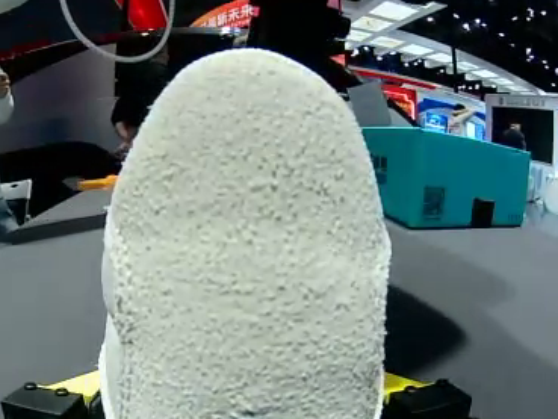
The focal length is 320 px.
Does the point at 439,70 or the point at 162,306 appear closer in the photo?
the point at 162,306

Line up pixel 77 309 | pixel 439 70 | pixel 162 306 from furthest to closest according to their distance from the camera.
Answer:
1. pixel 439 70
2. pixel 77 309
3. pixel 162 306

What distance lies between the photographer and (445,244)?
37.4cm

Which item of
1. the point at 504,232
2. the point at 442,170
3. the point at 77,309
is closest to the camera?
the point at 77,309

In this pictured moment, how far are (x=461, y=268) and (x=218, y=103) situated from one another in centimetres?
31.9

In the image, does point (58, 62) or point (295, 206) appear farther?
point (58, 62)

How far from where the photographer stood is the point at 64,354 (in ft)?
0.465

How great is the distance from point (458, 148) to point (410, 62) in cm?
728.0

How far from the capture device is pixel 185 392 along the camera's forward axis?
0.170ft

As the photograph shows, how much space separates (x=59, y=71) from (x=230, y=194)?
298.6cm

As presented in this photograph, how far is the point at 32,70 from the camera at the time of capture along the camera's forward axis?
2.035 m

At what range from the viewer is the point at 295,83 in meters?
0.067

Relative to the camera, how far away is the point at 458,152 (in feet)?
1.367

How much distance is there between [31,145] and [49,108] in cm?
36.9

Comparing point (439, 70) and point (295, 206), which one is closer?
point (295, 206)

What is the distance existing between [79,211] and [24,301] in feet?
1.254

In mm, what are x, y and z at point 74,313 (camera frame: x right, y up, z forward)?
(-146, -72, 187)

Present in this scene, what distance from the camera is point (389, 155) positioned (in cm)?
48.0

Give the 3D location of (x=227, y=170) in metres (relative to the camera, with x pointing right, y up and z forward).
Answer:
(-0.010, 0.008, 0.061)

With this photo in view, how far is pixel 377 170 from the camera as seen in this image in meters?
0.518

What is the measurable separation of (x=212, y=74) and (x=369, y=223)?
0.046m

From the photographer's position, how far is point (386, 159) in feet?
1.601

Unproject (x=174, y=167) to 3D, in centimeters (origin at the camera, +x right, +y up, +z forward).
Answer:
(-2.0, 0.9, 6.0)
